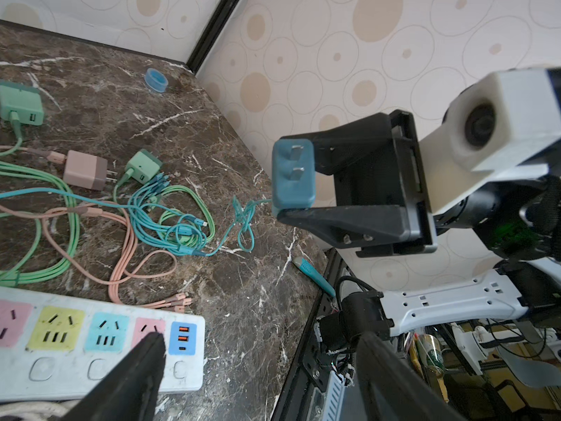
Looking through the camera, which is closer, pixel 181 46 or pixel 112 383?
pixel 112 383

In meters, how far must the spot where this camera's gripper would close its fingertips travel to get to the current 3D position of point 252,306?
0.35

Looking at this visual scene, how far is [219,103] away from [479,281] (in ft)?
2.56

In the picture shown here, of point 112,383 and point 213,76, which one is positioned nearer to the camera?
point 112,383

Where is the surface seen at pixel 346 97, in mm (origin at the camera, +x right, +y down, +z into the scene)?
(173, -281, 645)

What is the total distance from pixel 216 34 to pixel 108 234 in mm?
655

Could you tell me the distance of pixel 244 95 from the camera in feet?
2.43

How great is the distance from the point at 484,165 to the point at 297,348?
429 millimetres

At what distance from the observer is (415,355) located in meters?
0.78

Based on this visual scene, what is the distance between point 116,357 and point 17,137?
273 mm

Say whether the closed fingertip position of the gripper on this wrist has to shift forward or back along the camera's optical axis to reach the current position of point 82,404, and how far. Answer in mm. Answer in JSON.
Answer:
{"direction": "back", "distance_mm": 37}

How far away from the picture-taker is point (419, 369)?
2.443 feet

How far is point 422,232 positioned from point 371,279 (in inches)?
27.20

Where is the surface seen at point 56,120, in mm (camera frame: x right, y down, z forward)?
(-333, -126, 321)

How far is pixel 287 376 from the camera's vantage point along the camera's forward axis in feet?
1.33

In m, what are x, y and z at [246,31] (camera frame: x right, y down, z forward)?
(-0.101, -0.484, 0.676)

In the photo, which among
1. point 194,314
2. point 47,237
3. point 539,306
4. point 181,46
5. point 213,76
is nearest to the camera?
point 47,237

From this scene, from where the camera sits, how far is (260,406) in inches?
13.47

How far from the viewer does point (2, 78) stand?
29.4 centimetres

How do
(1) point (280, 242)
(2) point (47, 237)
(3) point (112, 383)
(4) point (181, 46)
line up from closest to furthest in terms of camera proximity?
(3) point (112, 383)
(2) point (47, 237)
(1) point (280, 242)
(4) point (181, 46)

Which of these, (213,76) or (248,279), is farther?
(213,76)

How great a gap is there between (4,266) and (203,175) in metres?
0.33

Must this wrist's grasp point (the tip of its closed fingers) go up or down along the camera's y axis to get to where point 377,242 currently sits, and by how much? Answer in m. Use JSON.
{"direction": "up", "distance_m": 0.031}

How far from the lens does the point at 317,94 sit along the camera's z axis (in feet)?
2.19

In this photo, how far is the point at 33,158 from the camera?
0.903 ft

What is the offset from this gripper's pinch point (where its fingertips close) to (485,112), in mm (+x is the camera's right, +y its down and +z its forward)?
(104, -93, 24)

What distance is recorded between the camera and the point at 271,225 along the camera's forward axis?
592 mm
